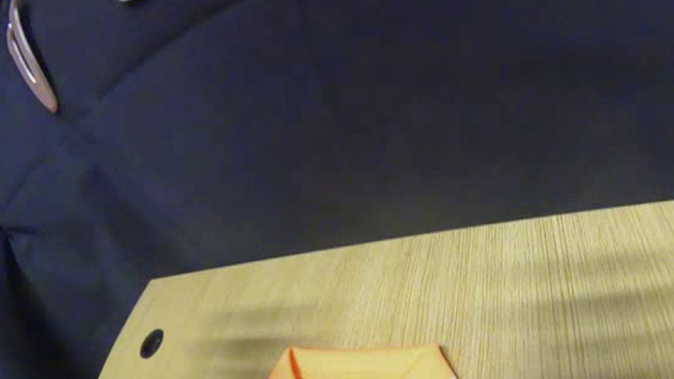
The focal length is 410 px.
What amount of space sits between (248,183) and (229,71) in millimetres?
142

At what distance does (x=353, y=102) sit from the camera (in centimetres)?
31.2

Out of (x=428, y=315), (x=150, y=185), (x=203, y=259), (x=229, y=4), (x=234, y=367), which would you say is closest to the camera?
(x=229, y=4)

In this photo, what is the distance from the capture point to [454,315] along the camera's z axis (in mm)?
294

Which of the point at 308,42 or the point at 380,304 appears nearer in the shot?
the point at 308,42

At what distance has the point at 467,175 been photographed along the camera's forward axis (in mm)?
335

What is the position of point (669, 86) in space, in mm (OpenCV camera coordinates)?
(230, -104, 212)

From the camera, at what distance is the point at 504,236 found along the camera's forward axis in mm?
349

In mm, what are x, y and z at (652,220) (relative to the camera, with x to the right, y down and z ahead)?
(282, 21, 277)

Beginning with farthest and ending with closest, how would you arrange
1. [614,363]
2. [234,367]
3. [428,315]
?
[234,367] → [428,315] → [614,363]

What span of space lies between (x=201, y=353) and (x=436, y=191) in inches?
13.18

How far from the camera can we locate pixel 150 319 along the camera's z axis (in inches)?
21.61

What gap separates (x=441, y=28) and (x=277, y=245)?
0.34 metres

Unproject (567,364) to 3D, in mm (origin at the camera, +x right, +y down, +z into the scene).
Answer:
(148, 132, 207)

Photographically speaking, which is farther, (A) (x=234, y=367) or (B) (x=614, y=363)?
(A) (x=234, y=367)

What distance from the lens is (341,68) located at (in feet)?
0.96

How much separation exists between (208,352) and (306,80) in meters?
0.34

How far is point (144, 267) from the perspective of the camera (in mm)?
637

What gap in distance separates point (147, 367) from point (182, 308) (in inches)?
4.35

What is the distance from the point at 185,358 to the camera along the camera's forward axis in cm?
42.2

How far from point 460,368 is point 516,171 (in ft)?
0.64

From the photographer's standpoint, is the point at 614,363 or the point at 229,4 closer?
the point at 614,363

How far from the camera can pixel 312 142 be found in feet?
1.16
